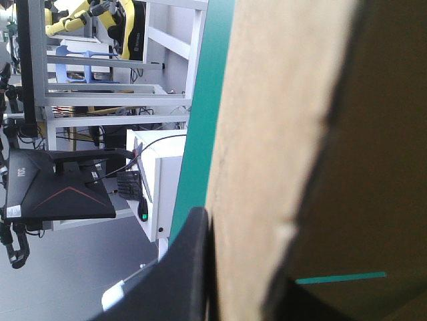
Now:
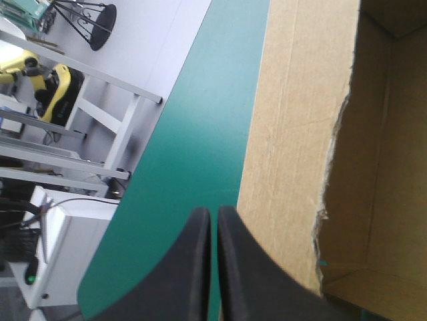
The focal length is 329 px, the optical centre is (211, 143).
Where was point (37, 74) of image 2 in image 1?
[102, 11]
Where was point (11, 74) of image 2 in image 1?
[80, 18]
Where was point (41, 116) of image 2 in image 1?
[120, 53]
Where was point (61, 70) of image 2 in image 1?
[123, 1]
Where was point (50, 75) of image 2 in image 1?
[115, 8]
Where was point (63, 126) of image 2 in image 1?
[141, 61]
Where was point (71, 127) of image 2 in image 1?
[147, 60]
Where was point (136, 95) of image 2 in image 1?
[198, 11]
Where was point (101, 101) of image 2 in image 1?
[168, 27]
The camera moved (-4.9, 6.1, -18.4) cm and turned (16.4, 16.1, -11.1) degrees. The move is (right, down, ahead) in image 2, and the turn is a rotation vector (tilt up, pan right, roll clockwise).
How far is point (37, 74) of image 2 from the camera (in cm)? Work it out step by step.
In image 1: (102, 11)
Lens distortion: small
Without the rotation = (102, 11) rotated by (-16.4, -16.1, 11.1) degrees = (22, 74)
Disparity in x = 22 - 37 = -15 px
Pixels from centre = 22 - 211 = -189 px
Depth = (focal length · move right - pixels from centre · move ahead) / disparity = (329 · (-4.9) - (-189) · (-18.4)) / (-15) = (-1612.1 - 3477.6) / (-15) = -5089.7 / (-15) = 339.3 cm
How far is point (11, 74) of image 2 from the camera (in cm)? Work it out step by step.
In image 1: (80, 18)
Lens distortion: small
Without the rotation = (80, 18) rotated by (-16.4, -16.1, 11.1) degrees = (-6, 74)
Disparity in x = -6 - 11 = -17 px
Pixels from centre = -6 - 211 = -217 px
Depth = (focal length · move right - pixels from centre · move ahead) / disparity = (329 · (-4.9) - (-217) · (-18.4)) / (-17) = (-1612.1 - 3992.8) / (-17) = -5604.9 / (-17) = 329.7 cm
